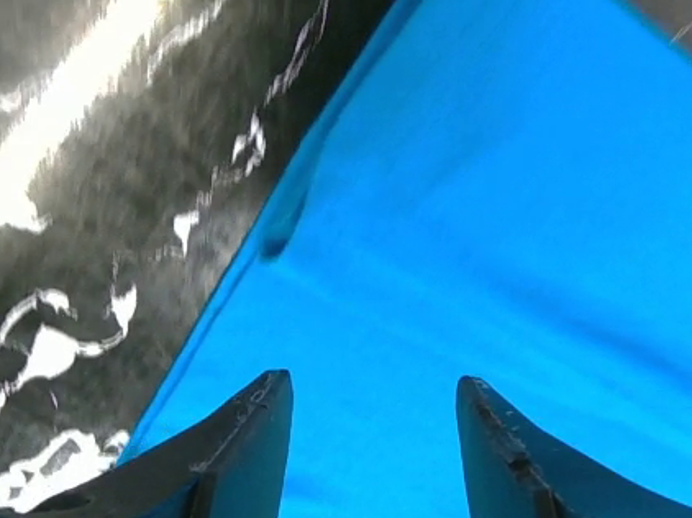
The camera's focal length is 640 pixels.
**Question:** left or right for the blue cloth at (x=543, y=222)
**Answer:** right

**Question:** how much further forward from fingertips to the blue cloth at (x=543, y=222)
In cm, please. A rough figure will do.
**Answer:** 8cm

